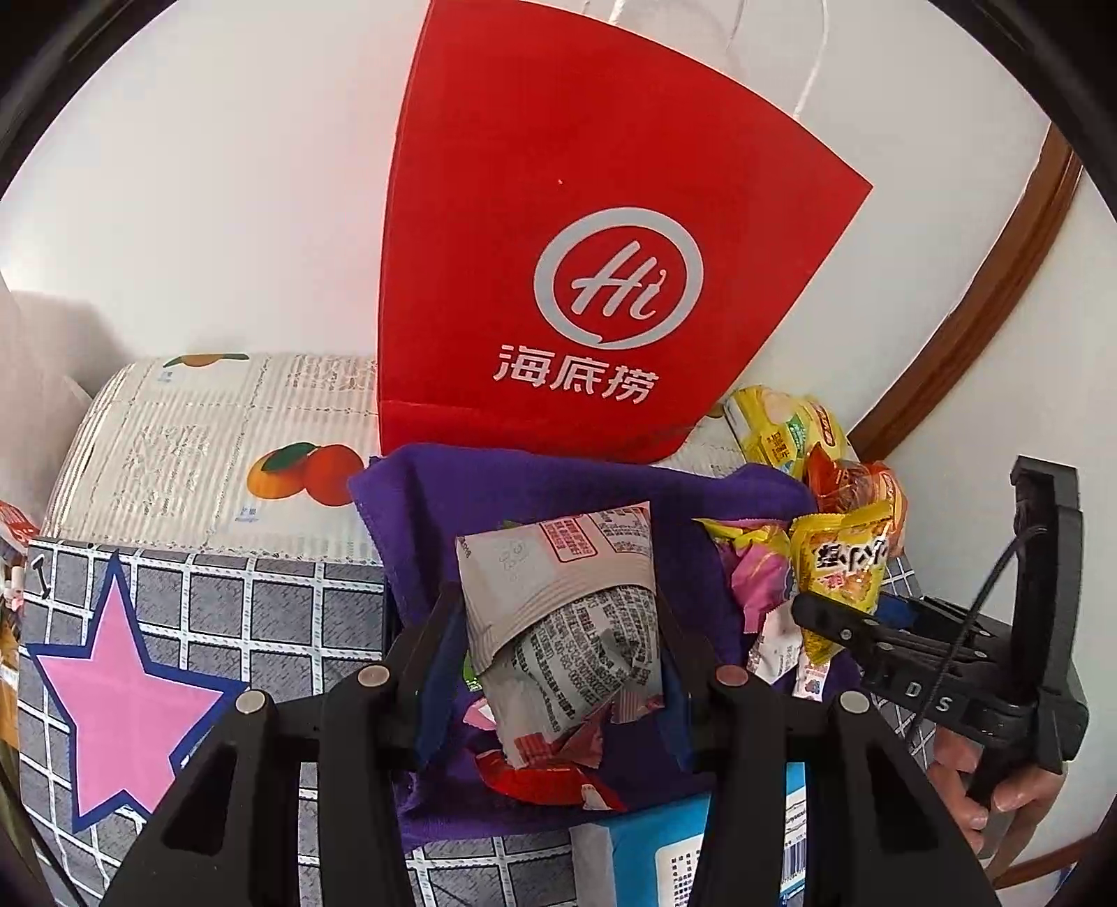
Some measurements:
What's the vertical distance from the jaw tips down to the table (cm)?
11.6 centimeters
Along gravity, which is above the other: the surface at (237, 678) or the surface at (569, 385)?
the surface at (569, 385)
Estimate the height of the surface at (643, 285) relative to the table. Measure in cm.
16.0 centimeters
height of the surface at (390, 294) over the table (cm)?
12.7 centimeters
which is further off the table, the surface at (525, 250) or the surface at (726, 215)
the surface at (726, 215)
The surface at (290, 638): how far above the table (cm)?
0.0 centimeters
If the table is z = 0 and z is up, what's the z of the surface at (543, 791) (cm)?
4.8 centimeters
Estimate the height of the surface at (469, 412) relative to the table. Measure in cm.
4.9 centimeters
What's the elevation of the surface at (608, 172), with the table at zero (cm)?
20.8 centimeters
